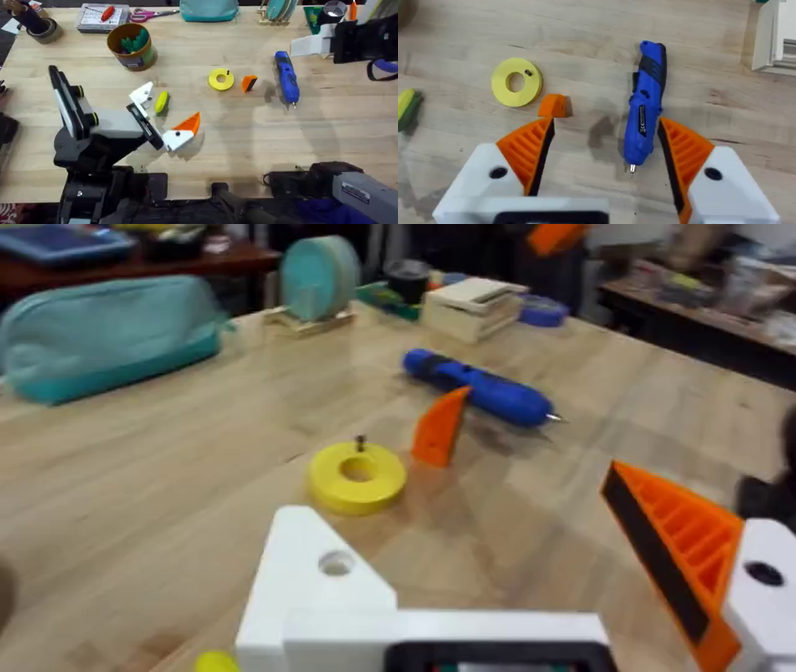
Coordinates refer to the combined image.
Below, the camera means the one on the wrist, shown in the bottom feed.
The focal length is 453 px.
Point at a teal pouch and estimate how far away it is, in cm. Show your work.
Position in the image: (112, 330)
Edges: (98, 283), (125, 385)
Size in pixels = √((125 − 98)² + (385 − 283)²) = 106 px
Physical size ≈ 10.8 cm
Depth = focal length × physical size ÷ size in pixels = 453 × 10.8 ÷ 106 = 46.2 cm
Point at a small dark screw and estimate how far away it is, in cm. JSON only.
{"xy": [360, 444], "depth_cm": 44.5}
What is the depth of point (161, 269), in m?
1.144
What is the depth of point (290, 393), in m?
0.545
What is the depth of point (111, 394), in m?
0.495
